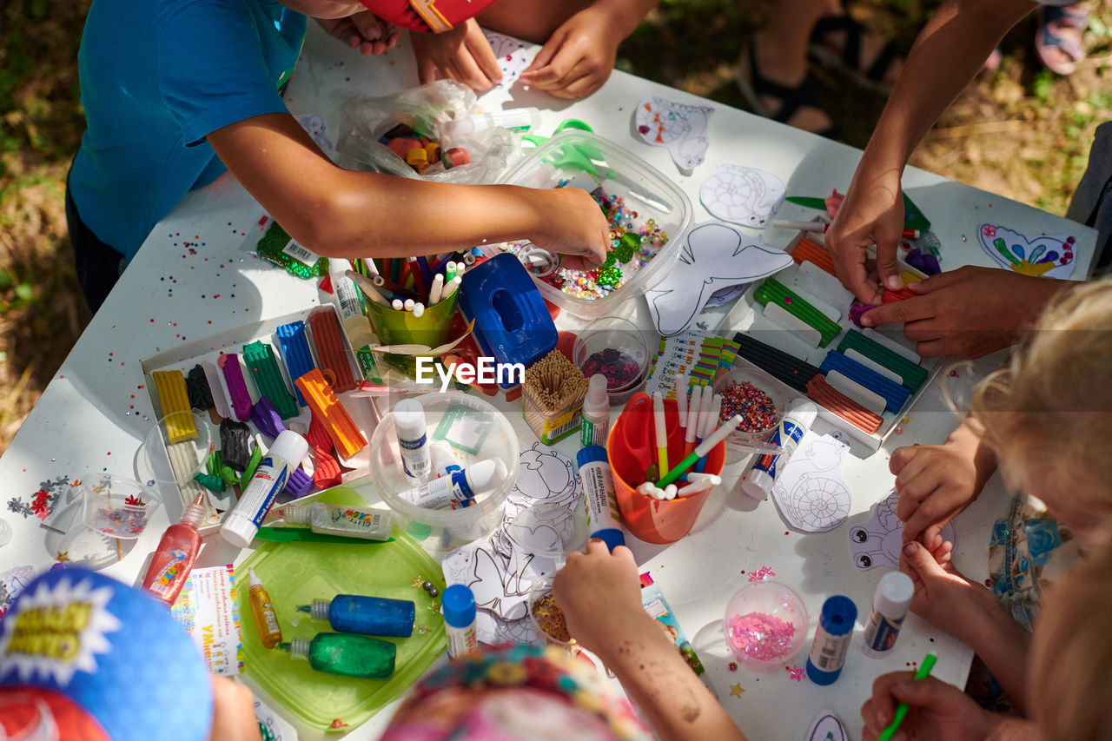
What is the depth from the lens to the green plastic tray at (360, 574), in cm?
93.8
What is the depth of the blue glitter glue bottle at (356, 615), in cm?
91.5
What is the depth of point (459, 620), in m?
0.833
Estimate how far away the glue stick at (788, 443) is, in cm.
104.0
